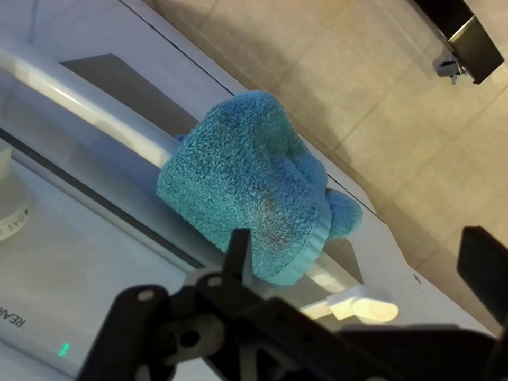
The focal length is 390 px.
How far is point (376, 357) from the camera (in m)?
0.083
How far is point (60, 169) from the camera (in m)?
0.243
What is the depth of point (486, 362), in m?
0.076
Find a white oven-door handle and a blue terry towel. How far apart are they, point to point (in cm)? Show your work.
White oven-door handle: pixel (75, 99), depth ~ 23.5 cm
Blue terry towel: pixel (250, 186), depth ~ 25.2 cm
Difference in the image plane ~ 11.6 cm
Depth difference = 25.2 - 23.5 = 1.7 cm
Distance = sqrt(difference in the image plane**2 + depth difference**2) = sqrt(11.6**2 + 1.7**2) = 11.7 cm
